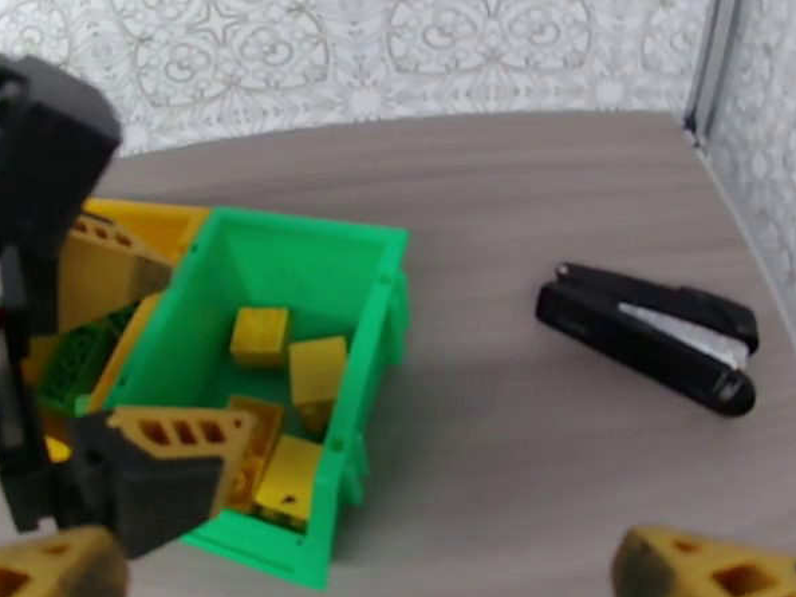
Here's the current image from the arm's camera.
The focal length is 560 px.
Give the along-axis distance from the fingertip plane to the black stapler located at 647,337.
around 7.7 inches

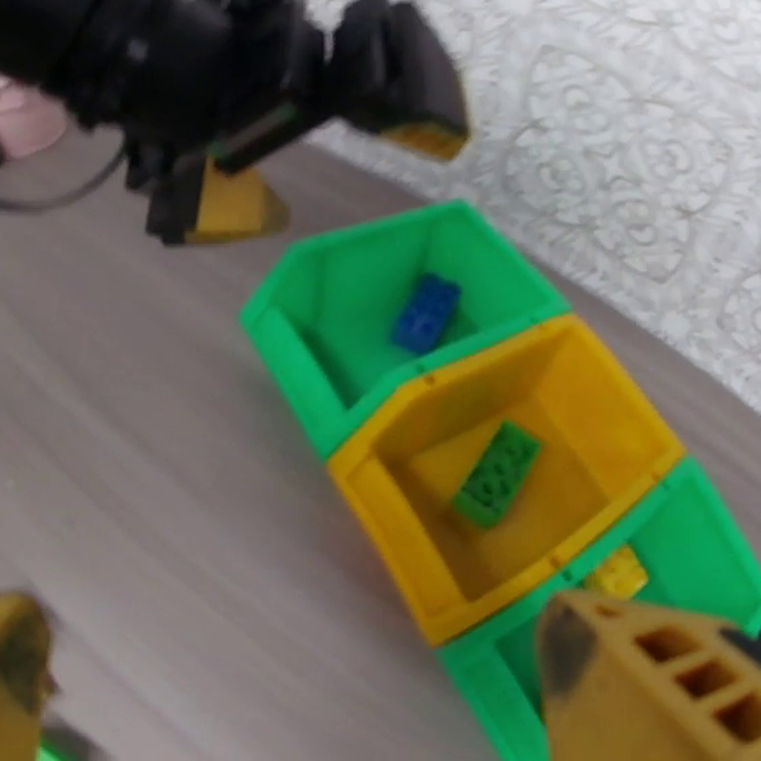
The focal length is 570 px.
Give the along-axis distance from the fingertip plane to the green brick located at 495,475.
around 7.5 inches

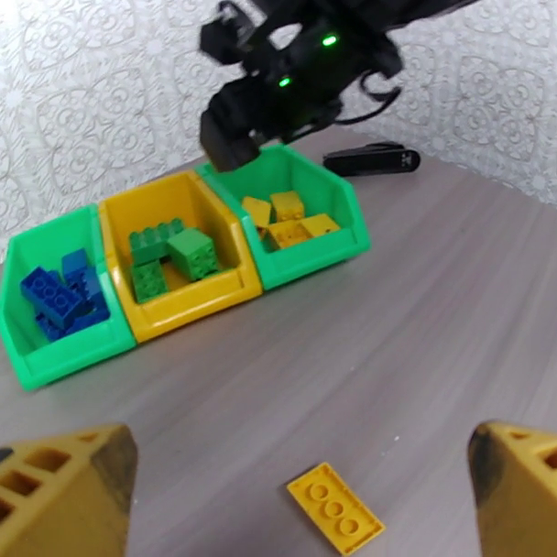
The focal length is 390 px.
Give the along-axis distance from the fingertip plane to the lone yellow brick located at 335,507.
around 2.2 inches

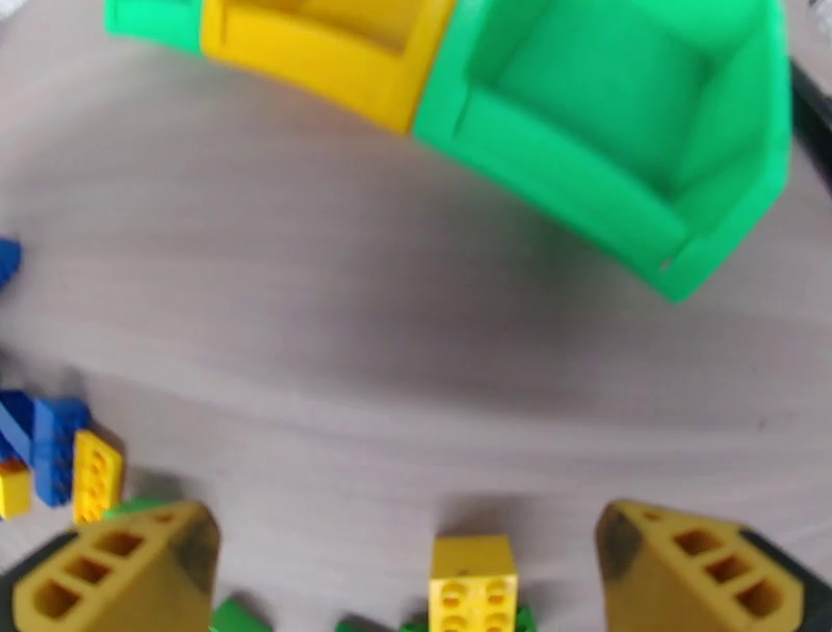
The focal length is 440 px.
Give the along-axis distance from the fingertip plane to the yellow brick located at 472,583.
around 0.6 inches

